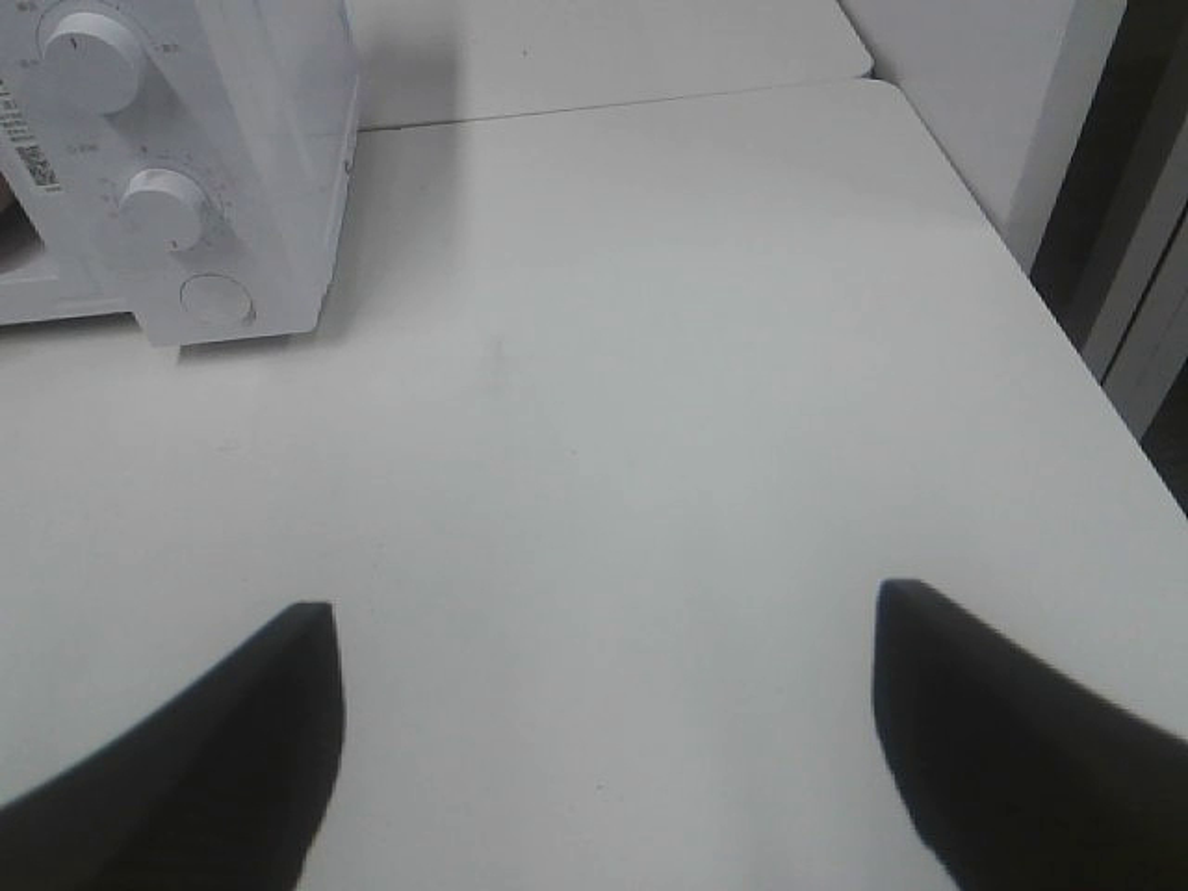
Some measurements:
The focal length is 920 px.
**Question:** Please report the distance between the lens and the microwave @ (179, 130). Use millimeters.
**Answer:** 428 millimeters

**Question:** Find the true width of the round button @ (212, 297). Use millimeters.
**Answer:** 35 millimeters

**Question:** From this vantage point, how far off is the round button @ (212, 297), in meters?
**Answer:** 0.498 meters

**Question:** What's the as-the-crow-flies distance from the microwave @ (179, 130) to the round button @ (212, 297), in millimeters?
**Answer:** 98 millimeters

